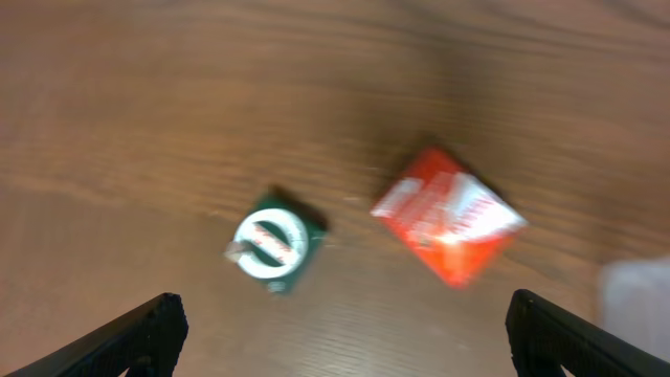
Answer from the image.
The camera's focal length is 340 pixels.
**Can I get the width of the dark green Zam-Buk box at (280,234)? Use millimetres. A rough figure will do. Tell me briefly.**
Close to 66 millimeters.

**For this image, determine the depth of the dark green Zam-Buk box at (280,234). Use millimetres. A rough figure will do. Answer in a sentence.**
Its depth is about 281 millimeters.

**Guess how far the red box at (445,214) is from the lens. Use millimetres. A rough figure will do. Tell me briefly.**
About 257 millimeters.

